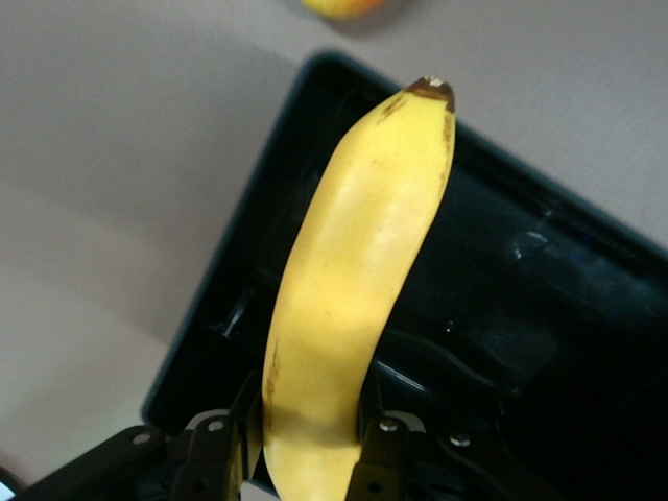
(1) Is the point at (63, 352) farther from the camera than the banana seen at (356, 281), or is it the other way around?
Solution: point at (63, 352)
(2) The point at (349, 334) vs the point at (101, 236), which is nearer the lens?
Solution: point at (349, 334)
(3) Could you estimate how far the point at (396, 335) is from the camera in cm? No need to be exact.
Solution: 31
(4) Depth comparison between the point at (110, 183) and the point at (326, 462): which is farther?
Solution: point at (110, 183)
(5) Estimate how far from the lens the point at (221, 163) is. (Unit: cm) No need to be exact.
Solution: 29
